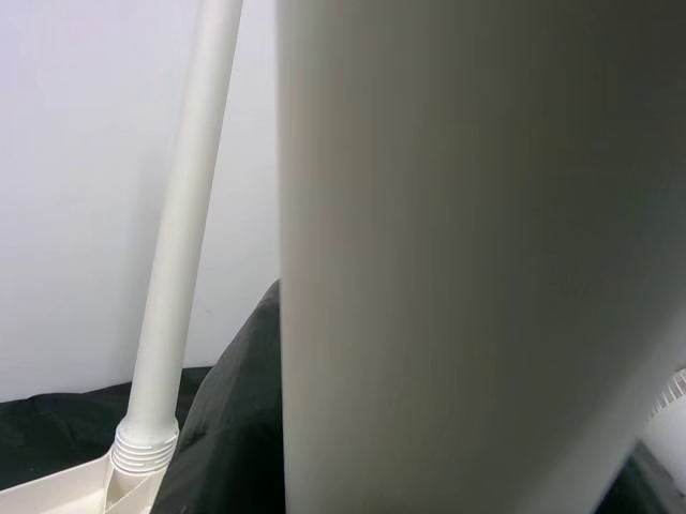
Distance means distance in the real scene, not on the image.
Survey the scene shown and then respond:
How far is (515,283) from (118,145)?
46.7 centimetres

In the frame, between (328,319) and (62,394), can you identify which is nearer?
(328,319)

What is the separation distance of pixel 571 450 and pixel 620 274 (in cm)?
2.7

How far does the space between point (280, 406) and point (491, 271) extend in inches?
1.56

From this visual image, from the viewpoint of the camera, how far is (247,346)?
0.238 feet

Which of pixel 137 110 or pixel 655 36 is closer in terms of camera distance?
pixel 655 36

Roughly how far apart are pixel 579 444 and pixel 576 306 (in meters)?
0.02

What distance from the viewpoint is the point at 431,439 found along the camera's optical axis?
0.06 m

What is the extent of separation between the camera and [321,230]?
60mm

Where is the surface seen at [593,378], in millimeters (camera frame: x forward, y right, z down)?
(56, 32, 16)

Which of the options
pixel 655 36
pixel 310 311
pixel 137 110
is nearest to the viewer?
pixel 655 36

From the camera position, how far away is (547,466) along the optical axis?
62 mm

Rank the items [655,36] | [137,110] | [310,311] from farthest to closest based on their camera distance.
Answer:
[137,110] > [310,311] > [655,36]

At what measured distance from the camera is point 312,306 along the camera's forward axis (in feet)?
0.21

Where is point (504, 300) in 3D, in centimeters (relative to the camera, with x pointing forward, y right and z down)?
(5.2, 1.9, 0.5)

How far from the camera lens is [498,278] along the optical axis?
0.05 meters

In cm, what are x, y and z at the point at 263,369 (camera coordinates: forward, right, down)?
(7.1, -1.3, 1.8)

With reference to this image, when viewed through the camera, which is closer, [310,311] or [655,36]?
[655,36]

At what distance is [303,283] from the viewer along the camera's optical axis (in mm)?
64

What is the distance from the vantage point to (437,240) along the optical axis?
5.2 centimetres

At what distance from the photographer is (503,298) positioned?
2.03 inches

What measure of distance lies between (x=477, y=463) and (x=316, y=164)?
4.6 centimetres

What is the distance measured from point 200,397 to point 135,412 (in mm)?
291
